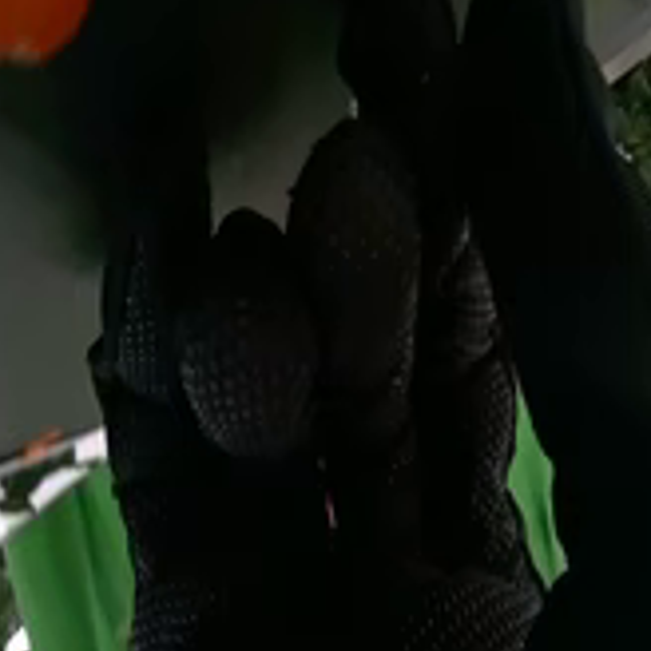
From the lens, the spot at (53, 521) is about 1.3 meters away.
Along the camera's viewing axis, the spot at (85, 549) is 1.4 meters out.
The camera depth at the spot at (85, 537) is 1.4 meters.
